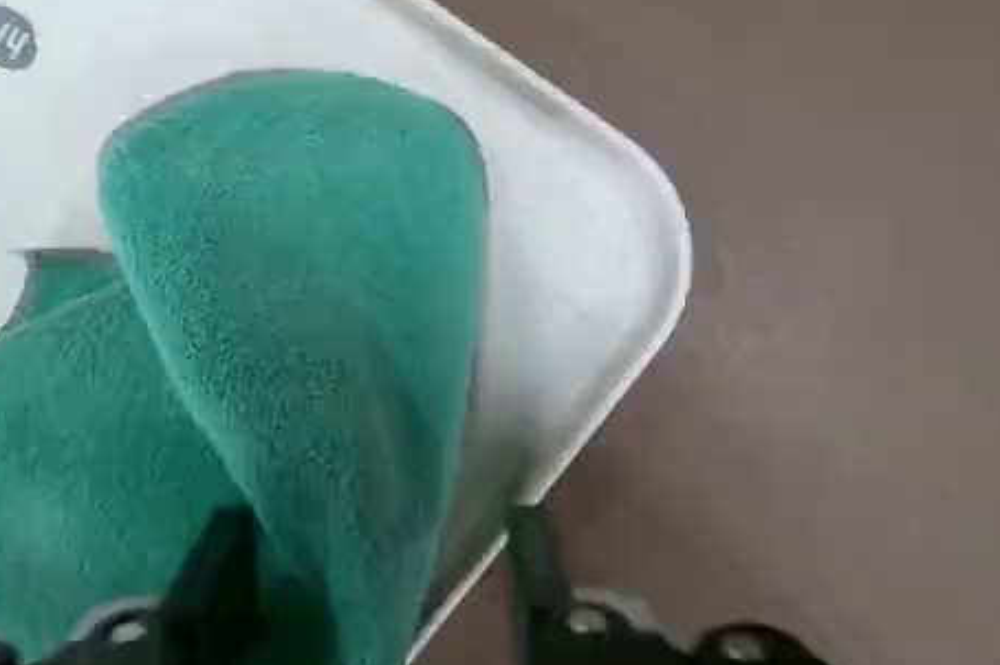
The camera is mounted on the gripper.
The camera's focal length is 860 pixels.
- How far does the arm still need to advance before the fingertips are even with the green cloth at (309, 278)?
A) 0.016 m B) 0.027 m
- A)
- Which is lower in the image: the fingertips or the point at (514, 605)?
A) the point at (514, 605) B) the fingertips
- A)
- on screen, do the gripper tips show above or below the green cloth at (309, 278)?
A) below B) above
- A)
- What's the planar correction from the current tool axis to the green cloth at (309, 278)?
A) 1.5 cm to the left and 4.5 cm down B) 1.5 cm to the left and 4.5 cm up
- B)
